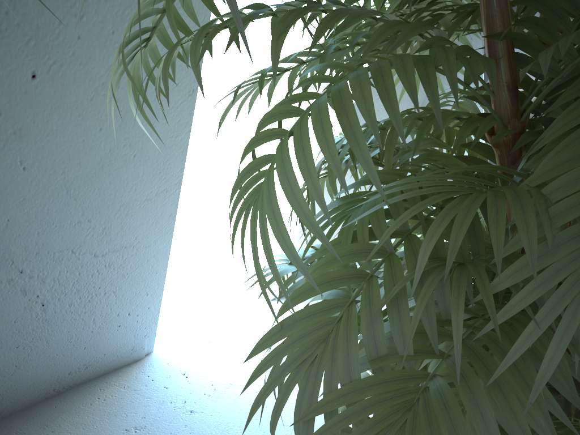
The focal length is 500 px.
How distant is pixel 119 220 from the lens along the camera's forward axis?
1547mm

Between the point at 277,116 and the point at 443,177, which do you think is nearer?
the point at 443,177

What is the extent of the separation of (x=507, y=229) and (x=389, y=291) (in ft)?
0.48

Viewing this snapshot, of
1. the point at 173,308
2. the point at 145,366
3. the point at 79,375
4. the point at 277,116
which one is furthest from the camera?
the point at 173,308

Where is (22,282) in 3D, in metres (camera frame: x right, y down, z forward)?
(-0.80, 0.19, 1.50)

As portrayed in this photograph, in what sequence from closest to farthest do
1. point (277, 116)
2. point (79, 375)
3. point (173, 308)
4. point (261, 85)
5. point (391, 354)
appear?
point (391, 354) → point (277, 116) → point (261, 85) → point (79, 375) → point (173, 308)

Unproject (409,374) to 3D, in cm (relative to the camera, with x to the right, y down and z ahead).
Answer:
(8, 11, 35)

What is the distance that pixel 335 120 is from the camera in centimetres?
193

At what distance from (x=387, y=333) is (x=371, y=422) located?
8 centimetres

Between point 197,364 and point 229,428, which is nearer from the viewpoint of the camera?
point 229,428

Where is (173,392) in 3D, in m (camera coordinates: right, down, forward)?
(-0.47, 0.70, 2.02)

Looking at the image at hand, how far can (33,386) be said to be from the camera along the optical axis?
195cm

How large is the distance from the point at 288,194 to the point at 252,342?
2.05 meters

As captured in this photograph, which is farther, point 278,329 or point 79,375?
point 79,375

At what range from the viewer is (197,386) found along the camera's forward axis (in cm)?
204

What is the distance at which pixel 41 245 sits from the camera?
1430 millimetres

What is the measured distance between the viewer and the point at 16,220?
131cm

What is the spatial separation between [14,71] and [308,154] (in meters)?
0.92

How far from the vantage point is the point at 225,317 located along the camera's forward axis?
2.59 metres

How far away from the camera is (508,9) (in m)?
0.48

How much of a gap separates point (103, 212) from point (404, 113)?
1.14 m

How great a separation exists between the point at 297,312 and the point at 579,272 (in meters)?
0.20

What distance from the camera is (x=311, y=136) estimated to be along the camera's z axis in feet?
6.77
